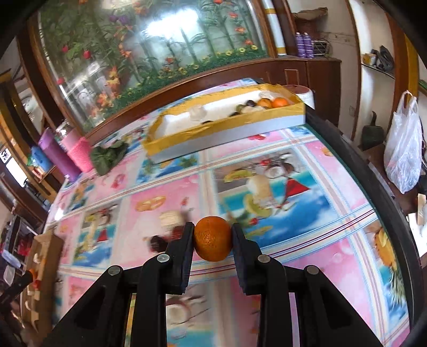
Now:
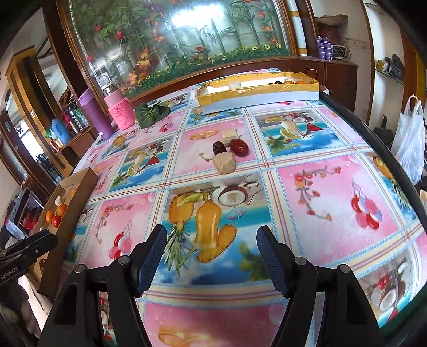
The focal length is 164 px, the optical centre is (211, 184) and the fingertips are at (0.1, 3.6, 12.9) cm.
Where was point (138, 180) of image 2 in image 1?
[92, 260]
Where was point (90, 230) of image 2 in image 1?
[64, 305]
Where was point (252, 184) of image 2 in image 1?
[196, 300]
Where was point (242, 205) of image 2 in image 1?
[184, 326]
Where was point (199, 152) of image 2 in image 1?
[142, 235]
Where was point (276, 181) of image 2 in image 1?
[228, 298]
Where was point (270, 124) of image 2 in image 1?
[232, 185]
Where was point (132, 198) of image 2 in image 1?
[89, 283]
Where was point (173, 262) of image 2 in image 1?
out of view
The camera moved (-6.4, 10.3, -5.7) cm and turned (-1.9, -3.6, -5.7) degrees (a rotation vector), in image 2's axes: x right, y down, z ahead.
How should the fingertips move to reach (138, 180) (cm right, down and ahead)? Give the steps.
In image 1: (92, 260)
Lens distortion: too large to triangulate
Depth: about 26.0 cm
Right of the camera: about -12.4 cm
Down from the camera: about -0.6 cm
From the fingertips = (right, down, depth) - fingertips = (-12.4, -0.6, 26.0) - (0.1, 3.6, 12.9) = (-12.5, -4.2, 13.1) cm
Between the fingers? no
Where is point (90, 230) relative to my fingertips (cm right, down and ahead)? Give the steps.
In image 1: (64, 305)
Lens distortion: too large to triangulate
Depth: about 21.3 cm
Right of the camera: about -20.3 cm
Down from the camera: about 7.8 cm
From the fingertips = (right, down, depth) - fingertips = (-20.3, 7.8, 21.3) - (0.1, 3.6, 12.9) = (-20.4, 4.2, 8.4) cm
Between the fingers? no
